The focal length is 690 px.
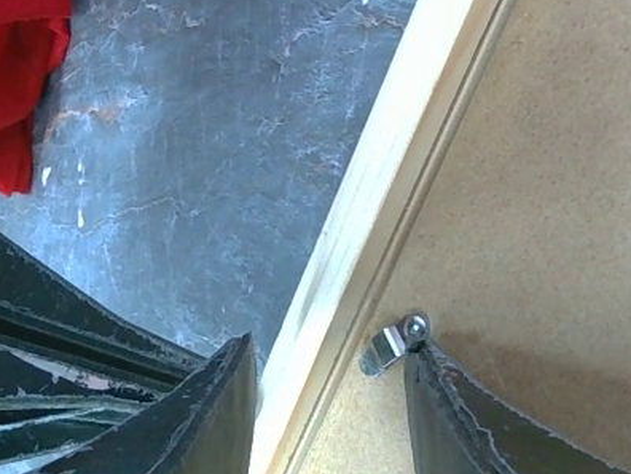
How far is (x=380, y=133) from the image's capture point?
0.149 meters

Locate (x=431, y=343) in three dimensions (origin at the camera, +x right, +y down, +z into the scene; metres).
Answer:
(0.024, 0.022, 0.141)

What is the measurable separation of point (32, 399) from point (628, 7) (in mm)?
140

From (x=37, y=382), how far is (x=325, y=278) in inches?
2.59

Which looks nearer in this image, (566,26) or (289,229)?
(566,26)

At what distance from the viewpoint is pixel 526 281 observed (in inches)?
5.43

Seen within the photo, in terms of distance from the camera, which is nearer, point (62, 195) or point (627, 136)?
point (627, 136)

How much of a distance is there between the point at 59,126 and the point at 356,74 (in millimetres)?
194

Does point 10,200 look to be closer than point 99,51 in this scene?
No

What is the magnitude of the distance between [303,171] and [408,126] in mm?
60

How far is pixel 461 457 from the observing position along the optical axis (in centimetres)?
8.2

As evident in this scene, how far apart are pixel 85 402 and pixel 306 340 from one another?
5.2 cm

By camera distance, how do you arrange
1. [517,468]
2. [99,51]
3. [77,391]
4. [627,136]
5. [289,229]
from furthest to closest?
[99,51], [289,229], [77,391], [627,136], [517,468]

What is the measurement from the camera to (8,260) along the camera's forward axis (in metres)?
0.146

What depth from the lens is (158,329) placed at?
0.254 meters

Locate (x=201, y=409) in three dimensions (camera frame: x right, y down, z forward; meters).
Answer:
(-0.016, 0.025, 0.099)

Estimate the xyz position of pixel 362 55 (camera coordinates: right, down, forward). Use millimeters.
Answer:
(13, -48, 186)

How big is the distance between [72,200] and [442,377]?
0.243m

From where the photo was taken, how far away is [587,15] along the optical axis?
132 mm

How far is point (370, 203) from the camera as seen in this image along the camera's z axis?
15.0 cm

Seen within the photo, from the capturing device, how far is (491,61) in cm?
14.4

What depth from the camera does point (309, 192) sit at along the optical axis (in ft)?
0.650

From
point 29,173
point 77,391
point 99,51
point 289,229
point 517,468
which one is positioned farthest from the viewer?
point 29,173
